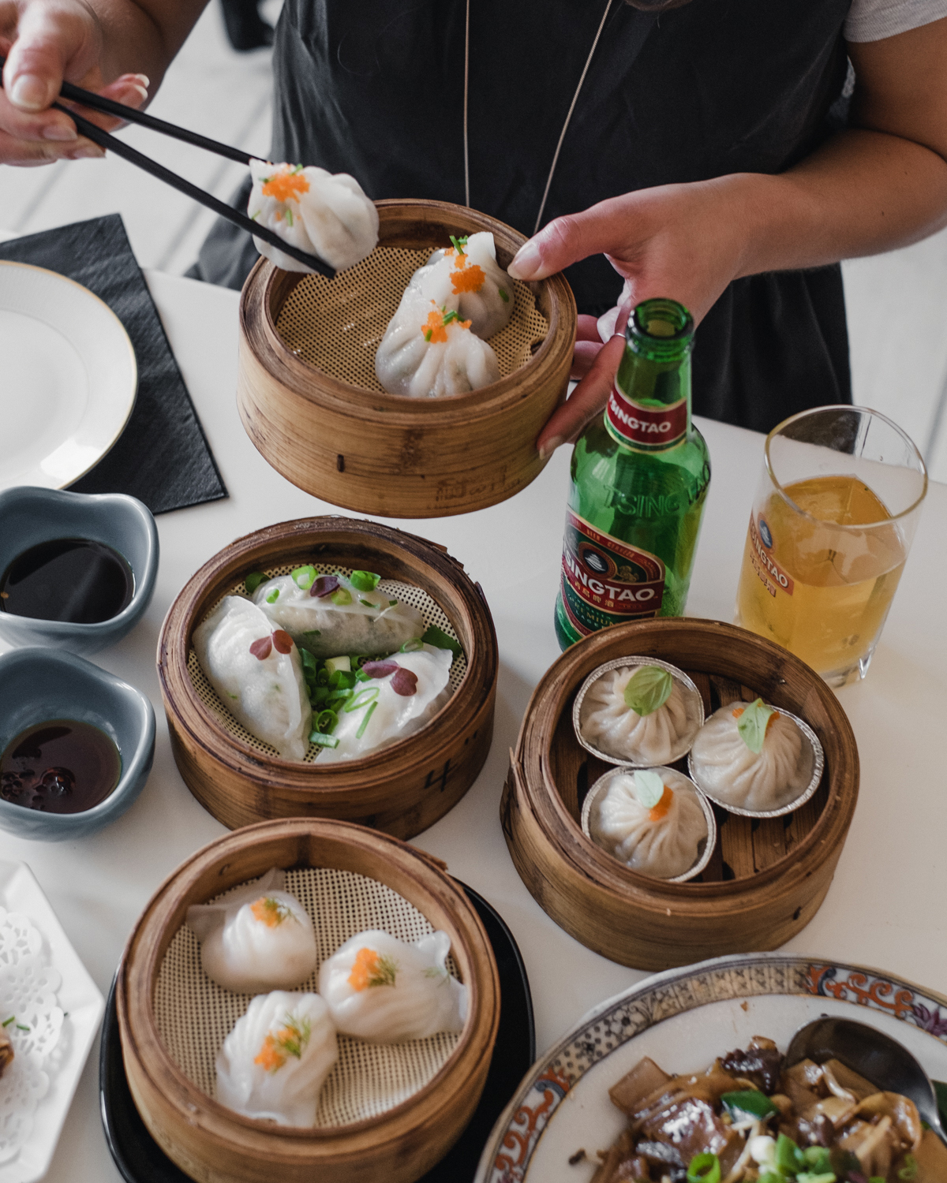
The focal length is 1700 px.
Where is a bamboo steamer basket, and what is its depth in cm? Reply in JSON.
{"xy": [746, 849], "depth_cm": 79.6}
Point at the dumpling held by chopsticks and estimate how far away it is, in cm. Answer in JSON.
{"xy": [312, 214], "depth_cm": 76.4}
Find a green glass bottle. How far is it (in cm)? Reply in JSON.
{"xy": [636, 487], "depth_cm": 79.4}
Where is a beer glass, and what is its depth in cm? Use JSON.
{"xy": [831, 536], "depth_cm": 80.6}
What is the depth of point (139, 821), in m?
0.83
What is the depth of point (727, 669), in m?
0.84
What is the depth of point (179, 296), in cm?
105.7
